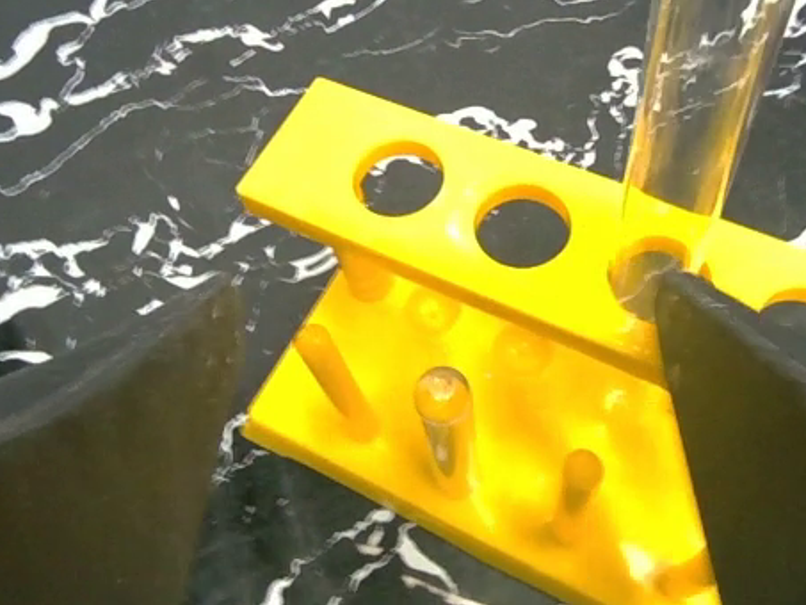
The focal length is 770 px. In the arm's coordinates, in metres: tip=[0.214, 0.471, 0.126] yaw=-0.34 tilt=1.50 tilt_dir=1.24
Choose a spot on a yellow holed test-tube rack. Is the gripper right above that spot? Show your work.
Yellow holed test-tube rack: at (461, 390)
Where the gripper would land: (473, 440)
Offset right in the picture ~ 0.001 m
Offset up in the picture ~ -0.011 m, after correcting for the viewing angle (in raw pixels, the point is above the landing spot)
Picture right, in the arm's axes = (cos(yaw), sin(yaw)) = (cos(-0.34), sin(-0.34)) = (0.943, -0.333)
Picture up, in the arm's axes = (-sin(yaw), cos(yaw)) = (0.333, 0.943)
Move = offset right * picture right + offset up * picture up = 0.001 * (0.943, -0.333) + (-0.011) * (0.333, 0.943) = (-0.003, -0.011) m
New position = tip + move = (0.214, 0.471) + (-0.003, -0.011) = (0.211, 0.460) m
Distance to move = sqrt((-0.003)**2 + (-0.011)**2) = 0.011 m
Lined up (within 0.02 m)? 0.011 < 0.02, so yes
